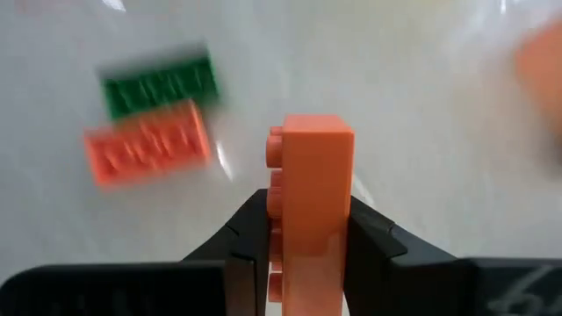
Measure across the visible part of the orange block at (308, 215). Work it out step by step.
Real span ≈ 2.3 cm
Endpoints: (270, 215), (348, 215)
Span in pixels = 348 - 270 = 78 px
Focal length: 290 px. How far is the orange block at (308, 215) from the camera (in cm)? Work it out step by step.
Distance = focal length · real span / span in pixels = 290 · 2.3 / 78 = 8.6 cm
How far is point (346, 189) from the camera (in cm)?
8.1
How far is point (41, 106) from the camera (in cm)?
18.1
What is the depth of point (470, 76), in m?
0.193
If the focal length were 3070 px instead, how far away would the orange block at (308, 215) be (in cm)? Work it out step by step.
Distance = focal length · real span / span in pixels = 3070 · 2.3 / 78 = 90.5 cm
